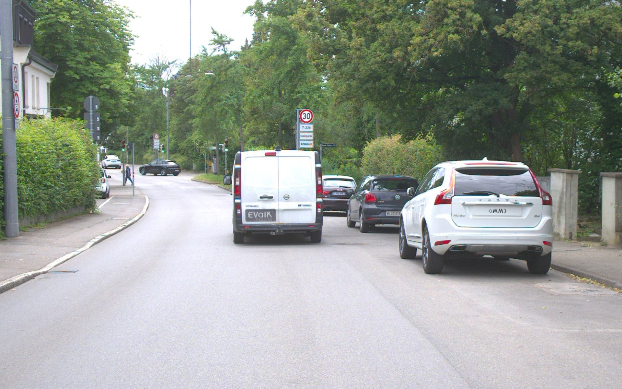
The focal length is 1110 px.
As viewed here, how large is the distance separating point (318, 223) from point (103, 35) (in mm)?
45839

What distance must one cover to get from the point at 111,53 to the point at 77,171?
29.5m

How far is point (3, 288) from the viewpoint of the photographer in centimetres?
1468

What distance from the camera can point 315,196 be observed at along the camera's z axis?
22.0 meters

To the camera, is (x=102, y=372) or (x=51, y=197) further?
(x=51, y=197)

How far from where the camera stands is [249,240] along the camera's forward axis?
22585 millimetres

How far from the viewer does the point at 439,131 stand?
108 feet

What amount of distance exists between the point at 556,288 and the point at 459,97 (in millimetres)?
14168

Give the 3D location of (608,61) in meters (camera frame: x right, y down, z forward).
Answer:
(7.08, -3.04, 26.23)

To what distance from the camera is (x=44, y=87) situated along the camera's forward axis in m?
50.5

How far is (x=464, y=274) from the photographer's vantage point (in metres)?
16.2

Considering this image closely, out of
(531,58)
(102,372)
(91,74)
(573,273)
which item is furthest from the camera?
(91,74)

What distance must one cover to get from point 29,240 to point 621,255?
12.6 m

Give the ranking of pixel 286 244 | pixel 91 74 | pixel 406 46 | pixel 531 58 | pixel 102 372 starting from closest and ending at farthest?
pixel 102 372 < pixel 286 244 < pixel 531 58 < pixel 406 46 < pixel 91 74

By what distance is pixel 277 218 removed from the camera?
863 inches

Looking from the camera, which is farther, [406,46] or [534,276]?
[406,46]

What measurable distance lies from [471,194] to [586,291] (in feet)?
7.72

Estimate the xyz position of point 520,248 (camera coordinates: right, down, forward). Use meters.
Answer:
(2.97, 0.81, 15.63)

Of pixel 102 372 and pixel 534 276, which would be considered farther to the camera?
pixel 534 276

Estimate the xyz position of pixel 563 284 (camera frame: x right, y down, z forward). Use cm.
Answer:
(345, 126, 1501)

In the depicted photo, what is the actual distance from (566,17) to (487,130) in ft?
21.7

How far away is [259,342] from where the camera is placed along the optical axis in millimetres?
10002

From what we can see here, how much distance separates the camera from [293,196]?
22.0 m
